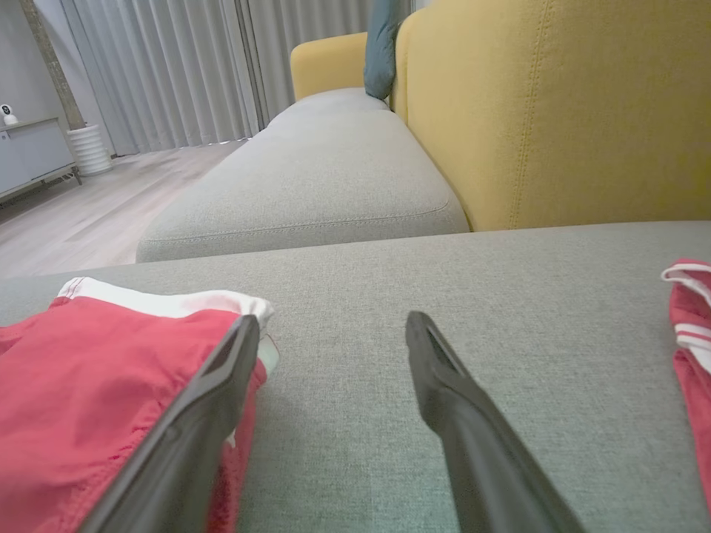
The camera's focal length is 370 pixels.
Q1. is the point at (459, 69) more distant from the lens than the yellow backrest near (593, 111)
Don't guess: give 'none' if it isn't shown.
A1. Yes

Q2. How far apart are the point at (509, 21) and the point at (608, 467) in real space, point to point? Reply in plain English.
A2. Close to 47.7 cm.

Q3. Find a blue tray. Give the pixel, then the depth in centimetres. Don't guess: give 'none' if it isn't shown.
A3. none

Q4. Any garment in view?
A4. Yes

